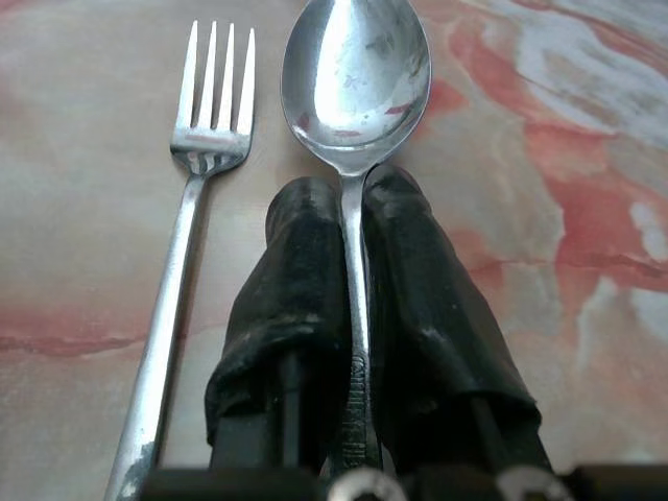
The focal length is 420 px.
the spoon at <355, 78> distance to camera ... 0.120 meters
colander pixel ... Not found
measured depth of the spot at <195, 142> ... 0.117 meters
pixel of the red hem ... Not in view
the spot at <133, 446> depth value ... 0.078 meters
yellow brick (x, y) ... Can't see any yellow brick
